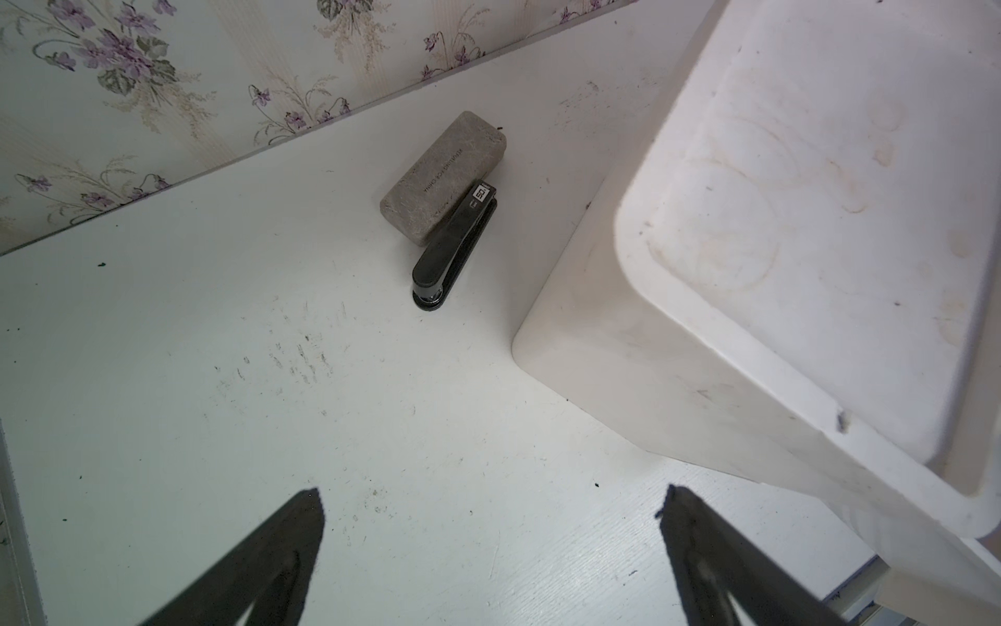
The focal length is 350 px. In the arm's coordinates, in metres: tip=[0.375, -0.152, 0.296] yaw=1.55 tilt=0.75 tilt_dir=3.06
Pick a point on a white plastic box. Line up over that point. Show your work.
White plastic box: at (766, 314)
Spot straight below the gripper: (481, 439)
Error right in the picture ~ 0.103 m
Error up in the picture ~ 0.056 m
Picture right, in the arm's axes = (cos(yaw), sin(yaw)) = (cos(1.55), sin(1.55)) = (0.021, 1.000)
Picture up, in the arm's axes = (-sin(yaw), cos(yaw)) = (-1.000, 0.021)
Move = error right * picture right + error up * picture up = 0.103 * (0.021, 1.000) + 0.056 * (-1.000, 0.021) = (-0.054, 0.104) m
New position = tip + move = (0.375, -0.152) + (-0.054, 0.104) = (0.321, -0.048) m
Length of the move = sqrt((-0.054)**2 + 0.104**2) = 0.117 m
Already lined up (within 0.02 m)? 0.117 >= 0.02, so no
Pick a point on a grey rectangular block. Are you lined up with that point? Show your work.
Grey rectangular block: at (464, 153)
Spot straight below the gripper: (481, 439)
Error right in the picture ~ -0.021 m
Error up in the picture ~ 0.299 m
Picture right, in the arm's axes = (cos(yaw), sin(yaw)) = (cos(1.55), sin(1.55)) = (0.021, 1.000)
Picture up, in the arm's axes = (-sin(yaw), cos(yaw)) = (-1.000, 0.021)
Move = error right * picture right + error up * picture up = -0.021 * (0.021, 1.000) + 0.299 * (-1.000, 0.021) = (-0.299, -0.015) m
New position = tip + move = (0.375, -0.152) + (-0.299, -0.015) = (0.076, -0.167) m
Length of the move = sqrt((-0.299)**2 + (-0.015)**2) = 0.299 m
Lined up (within 0.02 m)? 0.299 >= 0.02, so no
